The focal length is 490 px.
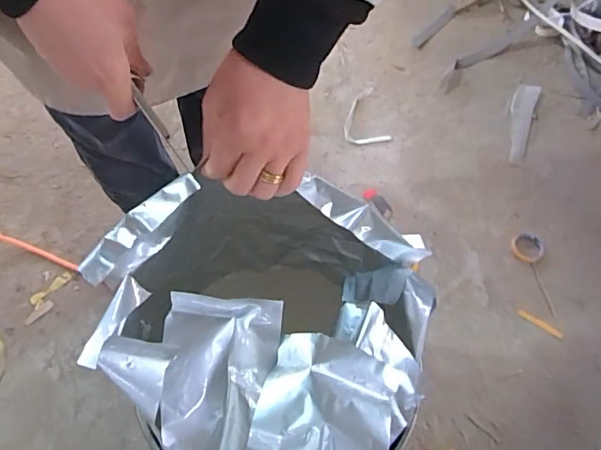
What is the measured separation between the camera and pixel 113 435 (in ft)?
2.55

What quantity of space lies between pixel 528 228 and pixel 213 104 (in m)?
0.81

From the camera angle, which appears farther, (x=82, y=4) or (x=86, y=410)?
(x=86, y=410)

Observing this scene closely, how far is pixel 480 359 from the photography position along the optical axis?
88.6 centimetres

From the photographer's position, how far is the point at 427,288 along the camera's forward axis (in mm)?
409

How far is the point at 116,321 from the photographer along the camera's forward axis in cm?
32.6

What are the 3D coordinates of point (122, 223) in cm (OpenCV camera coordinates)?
(-13.5, -0.1, 36.0)

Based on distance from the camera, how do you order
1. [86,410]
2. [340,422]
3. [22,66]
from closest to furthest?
[340,422], [22,66], [86,410]

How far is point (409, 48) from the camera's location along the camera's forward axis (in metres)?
1.14

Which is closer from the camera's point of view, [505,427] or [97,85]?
[97,85]

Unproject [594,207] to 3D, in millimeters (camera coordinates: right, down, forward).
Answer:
(584, -32, 1042)

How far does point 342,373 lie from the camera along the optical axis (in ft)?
1.27

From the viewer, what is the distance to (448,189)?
100.1 cm

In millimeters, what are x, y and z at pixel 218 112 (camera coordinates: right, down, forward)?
(-57, -76, 331)

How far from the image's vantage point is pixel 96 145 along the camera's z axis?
57.3 cm

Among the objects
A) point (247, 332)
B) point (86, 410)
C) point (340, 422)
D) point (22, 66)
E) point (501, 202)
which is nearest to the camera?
point (340, 422)

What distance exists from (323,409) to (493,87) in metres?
0.94

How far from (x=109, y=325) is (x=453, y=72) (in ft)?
3.32

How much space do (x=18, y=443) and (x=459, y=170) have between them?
95.4 centimetres

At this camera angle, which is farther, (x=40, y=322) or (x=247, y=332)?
(x=40, y=322)

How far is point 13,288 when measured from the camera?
2.837 ft

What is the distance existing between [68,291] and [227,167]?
26.64 inches

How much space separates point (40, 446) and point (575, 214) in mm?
1092
